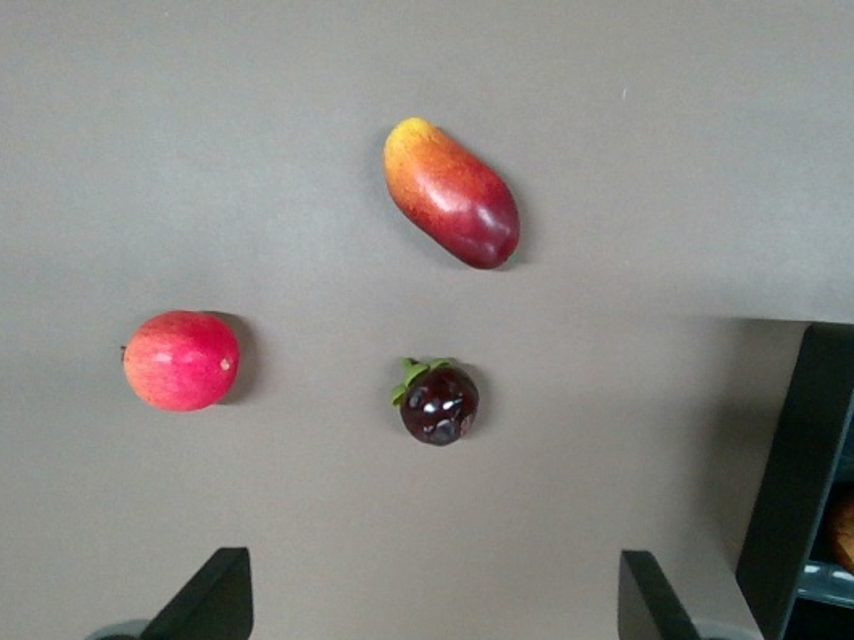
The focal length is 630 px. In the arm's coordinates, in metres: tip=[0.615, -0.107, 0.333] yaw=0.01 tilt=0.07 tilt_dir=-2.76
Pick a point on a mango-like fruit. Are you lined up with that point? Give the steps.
Mango-like fruit: at (453, 195)
Where the gripper would land: (489, 377)
Error right in the image ≈ -0.020 m
Error up in the image ≈ 0.135 m
Image right, in the arm's axes = (cos(yaw), sin(yaw)) = (cos(0.01), sin(0.01)) = (1.000, 0.010)
Image up, in the arm's axes = (-sin(yaw), cos(yaw)) = (-0.010, 1.000)
Move = error right × image right + error up × image up = -0.020 × (1.000, 0.010) + 0.135 × (-0.010, 1.000) = (-0.021, 0.135) m
Target = tip + move = (0.615, -0.107) + (-0.021, 0.135) = (0.594, 0.028) m
Length of the move = √((-0.021)² + 0.135²) = 0.137 m
Lined up (within 0.02 m)? 0.137 ≥ 0.02, so no
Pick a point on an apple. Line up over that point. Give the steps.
Apple: at (181, 360)
Where the gripper would land: (489, 377)
Error right in the image ≈ -0.217 m
Error up in the image ≈ 0.024 m
Image right, in the arm's axes = (cos(yaw), sin(yaw)) = (cos(0.01), sin(0.01)) = (1.000, 0.010)
Image up, in the arm's axes = (-sin(yaw), cos(yaw)) = (-0.010, 1.000)
Move = error right × image right + error up × image up = -0.217 × (1.000, 0.010) + 0.024 × (-0.010, 1.000) = (-0.217, 0.022) m
Target = tip + move = (0.615, -0.107) + (-0.217, 0.022) = (0.398, -0.085) m
Length of the move = √((-0.217)² + 0.022²) = 0.218 m
Lined up before the move (within 0.02 m)? 0.218 ≥ 0.02, so no
